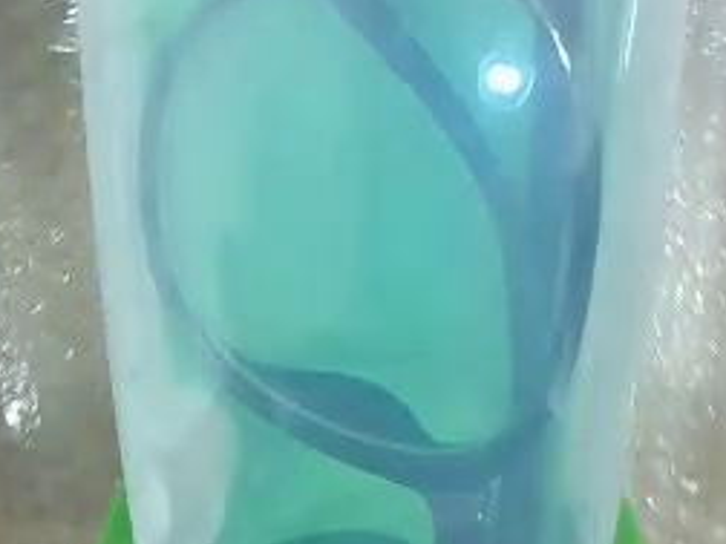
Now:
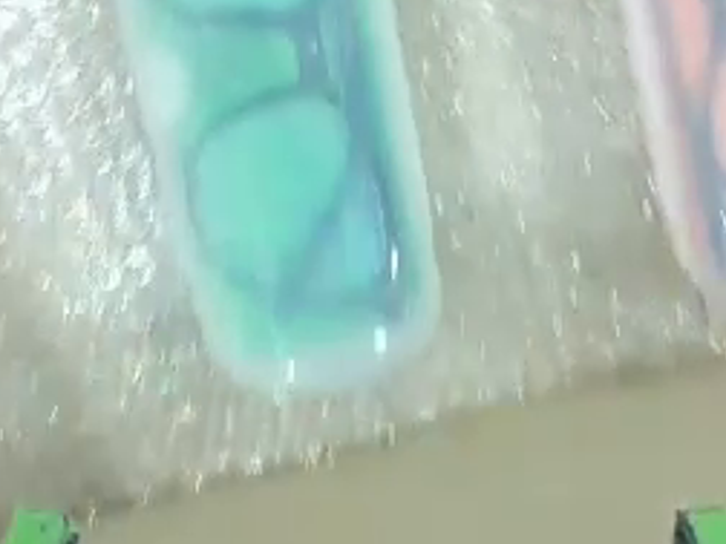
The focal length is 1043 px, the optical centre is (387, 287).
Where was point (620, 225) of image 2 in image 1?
out of view
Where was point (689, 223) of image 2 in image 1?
out of view
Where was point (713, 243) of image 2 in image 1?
out of view
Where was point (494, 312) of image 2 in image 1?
hidden
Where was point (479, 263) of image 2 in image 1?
hidden
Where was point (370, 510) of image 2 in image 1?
out of view
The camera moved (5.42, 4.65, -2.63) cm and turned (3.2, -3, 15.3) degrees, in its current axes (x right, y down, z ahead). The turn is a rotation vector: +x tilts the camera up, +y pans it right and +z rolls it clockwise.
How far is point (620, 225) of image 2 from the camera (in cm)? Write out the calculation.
Same point in image 1: out of view, so can't triangulate
Depth by eye ≈ 27.5 cm
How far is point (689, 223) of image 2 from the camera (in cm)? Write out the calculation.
Same point in image 1: out of view, so can't triangulate
Depth by eye ≈ 25.2 cm
